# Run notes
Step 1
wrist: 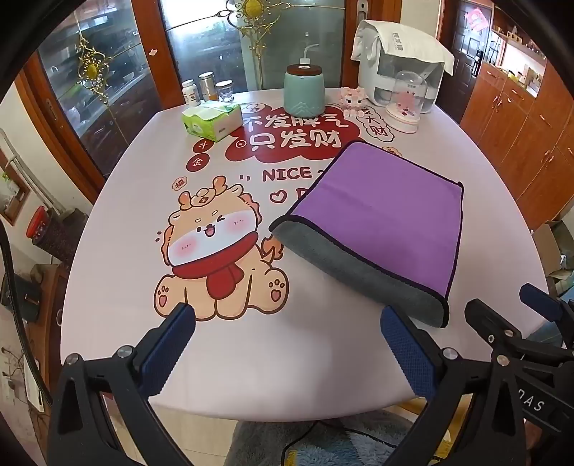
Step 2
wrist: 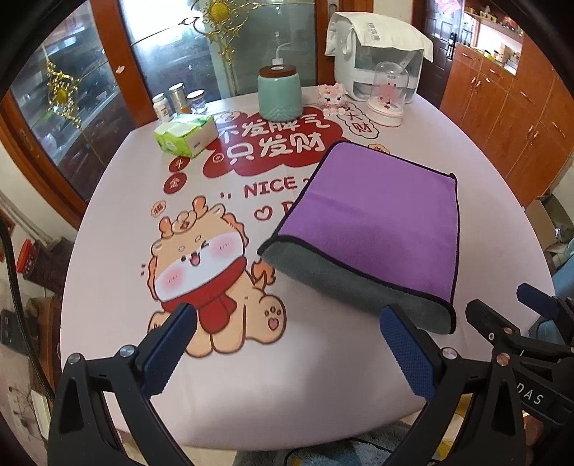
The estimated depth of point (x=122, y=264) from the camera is 32.2 centimetres.
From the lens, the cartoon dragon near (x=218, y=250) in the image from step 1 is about 33.2 centimetres away.
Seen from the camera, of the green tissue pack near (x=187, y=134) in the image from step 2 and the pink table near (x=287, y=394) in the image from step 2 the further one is the green tissue pack.
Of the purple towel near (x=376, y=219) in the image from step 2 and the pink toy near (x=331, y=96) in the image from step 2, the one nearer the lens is the purple towel.
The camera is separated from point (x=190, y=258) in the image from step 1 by 32.6 centimetres.
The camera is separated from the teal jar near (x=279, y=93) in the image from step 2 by 43.7 centimetres.
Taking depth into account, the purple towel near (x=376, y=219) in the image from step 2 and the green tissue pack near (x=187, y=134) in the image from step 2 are 41.4 centimetres apart.
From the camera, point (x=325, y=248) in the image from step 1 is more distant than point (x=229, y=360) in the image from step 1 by 6.2 centimetres.
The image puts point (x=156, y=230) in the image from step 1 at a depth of 36.1 centimetres.
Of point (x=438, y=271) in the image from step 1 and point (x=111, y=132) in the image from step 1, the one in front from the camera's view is point (x=438, y=271) in the image from step 1.
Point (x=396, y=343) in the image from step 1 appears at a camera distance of 8.9 centimetres.
